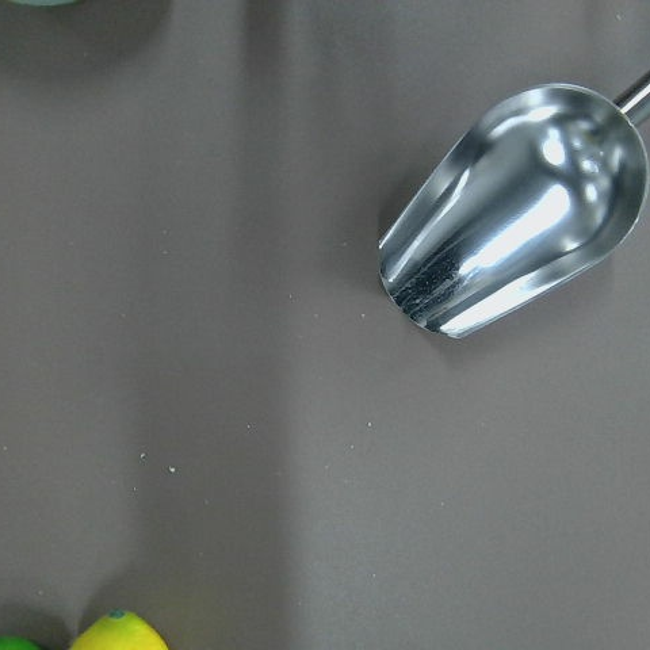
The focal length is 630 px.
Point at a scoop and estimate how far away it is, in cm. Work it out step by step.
Location: (516, 209)
Opposite edges: (520, 92), (639, 211)
Size in pixels = √((639 − 520)² + (211 − 92)²) = 168 px
Physical size ≈ 8.8 cm
Distance = focal length × physical size ÷ size in pixels = 630 × 8.8 ÷ 168 = 33.0 cm
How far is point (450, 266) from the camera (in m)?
0.348
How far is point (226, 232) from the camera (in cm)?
36.9
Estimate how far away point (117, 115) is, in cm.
37.1
